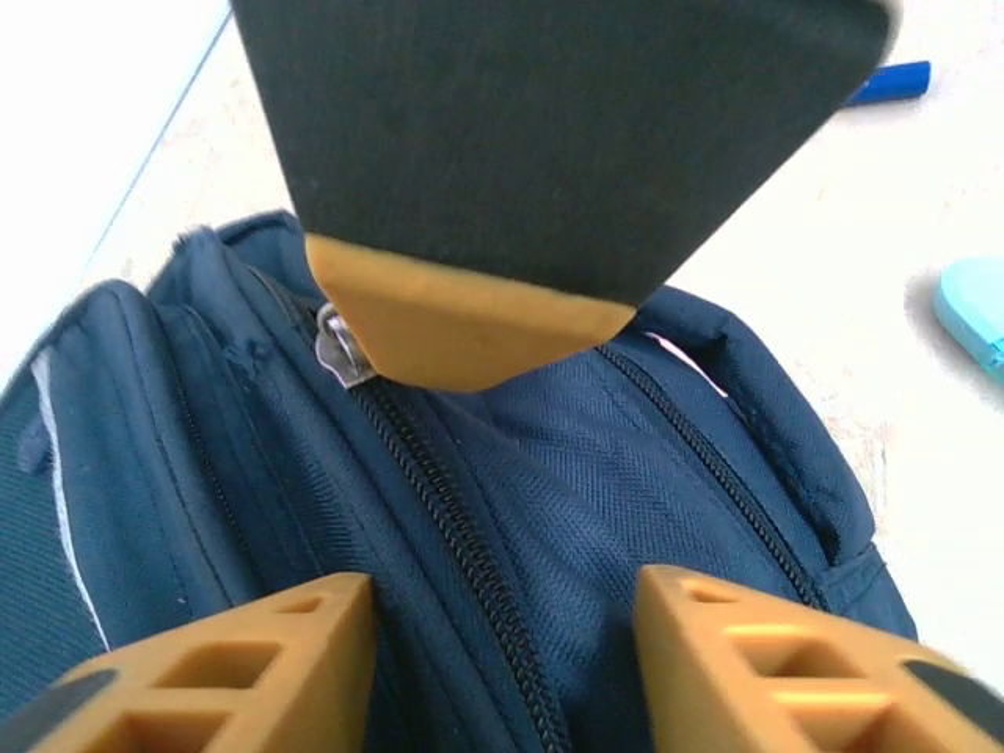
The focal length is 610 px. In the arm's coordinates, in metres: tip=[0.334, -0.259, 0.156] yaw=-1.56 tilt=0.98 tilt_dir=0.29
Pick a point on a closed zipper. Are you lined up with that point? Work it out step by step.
Closed zipper: pixel (455, 534)
Spot straight below the gripper: (503, 596)
Offset right in the picture ~ -0.008 m
Offset up in the picture ~ 0.010 m
Picture right, in the arm's axes = (cos(yaw), sin(yaw)) = (cos(-1.56), sin(-1.56)) = (0.011, -1.000)
Picture up, in the arm's axes = (-sin(yaw), cos(yaw)) = (1.000, 0.011)
Move = offset right * picture right + offset up * picture up = -0.008 * (0.011, -1.000) + 0.010 * (1.000, 0.011) = (0.010, 0.008) m
Target = tip + move = (0.334, -0.259) + (0.010, 0.008) = (0.344, -0.251) m
Length of the move = sqrt(0.010**2 + 0.008**2) = 0.013 m
Lined up (within 0.02 m)? 0.013 < 0.02, so yes
